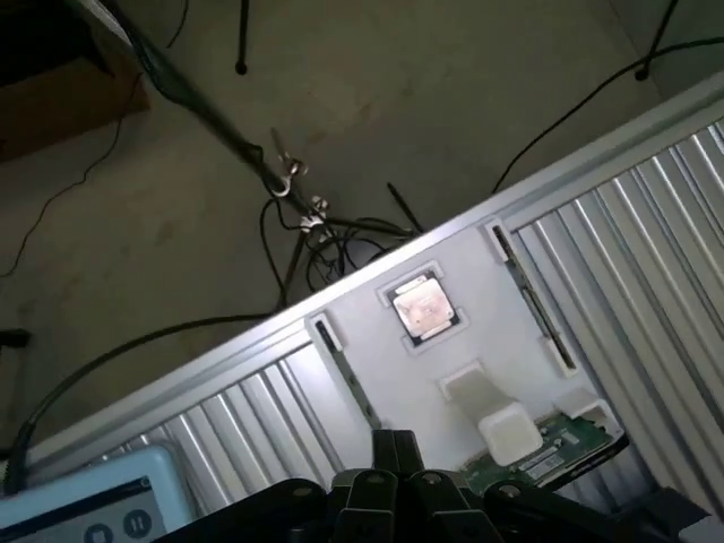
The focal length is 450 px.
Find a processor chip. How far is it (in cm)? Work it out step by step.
Position in the image: (421, 302)
Edges: (409, 282), (437, 332)
Apparent span = √((437 − 409)² + (332 − 282)²) = 57 px
Actual span ≈ 4.9 cm
Depth = focal length × actual span / apparent span = 450 × 4.9 / 57 = 38.7 cm
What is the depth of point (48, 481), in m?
0.369
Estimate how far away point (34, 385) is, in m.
1.254
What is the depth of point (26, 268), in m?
1.274
